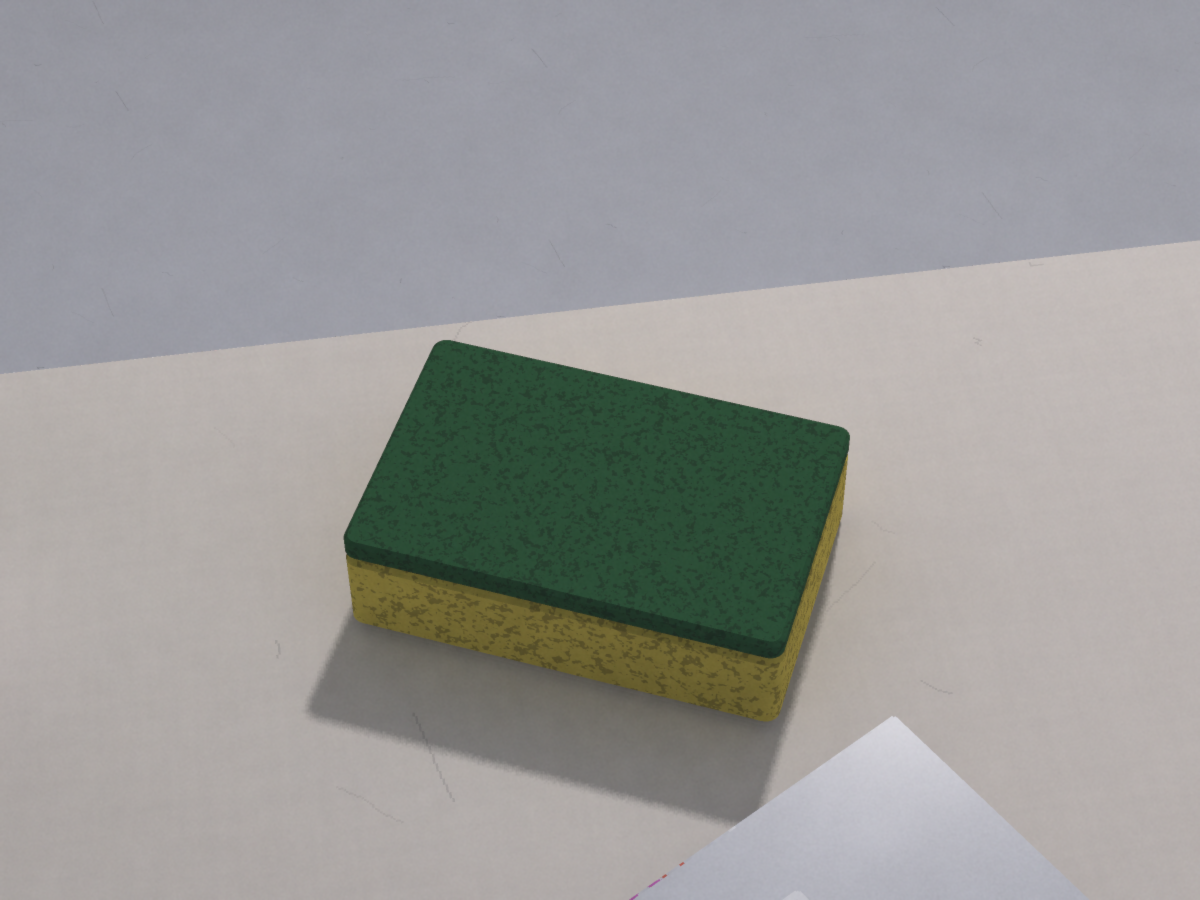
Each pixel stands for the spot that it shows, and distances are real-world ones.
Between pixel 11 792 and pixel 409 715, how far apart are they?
0.301 feet

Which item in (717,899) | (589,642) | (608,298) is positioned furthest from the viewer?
(608,298)

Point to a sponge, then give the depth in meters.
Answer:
(600, 528), 0.596 meters

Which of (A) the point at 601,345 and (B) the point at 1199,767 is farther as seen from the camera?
(A) the point at 601,345

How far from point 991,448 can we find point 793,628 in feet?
0.311

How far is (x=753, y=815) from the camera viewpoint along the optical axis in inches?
22.37

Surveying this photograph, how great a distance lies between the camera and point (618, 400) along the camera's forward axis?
621 millimetres

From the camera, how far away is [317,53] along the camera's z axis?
1.773 m

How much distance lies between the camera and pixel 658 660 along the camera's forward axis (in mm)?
591

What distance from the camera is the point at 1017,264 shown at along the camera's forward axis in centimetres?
69.5

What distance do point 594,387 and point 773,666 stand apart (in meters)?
0.087

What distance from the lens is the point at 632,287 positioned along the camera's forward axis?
162.5cm

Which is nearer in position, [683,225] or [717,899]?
[717,899]

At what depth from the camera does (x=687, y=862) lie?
0.561 m

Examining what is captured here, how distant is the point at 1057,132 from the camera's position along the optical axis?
1.716m

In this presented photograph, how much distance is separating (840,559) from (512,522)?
3.37 inches

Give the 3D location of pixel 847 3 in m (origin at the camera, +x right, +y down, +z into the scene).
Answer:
(0.172, -0.311, 1.804)

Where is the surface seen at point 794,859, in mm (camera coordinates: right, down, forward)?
(42, 89, 561)
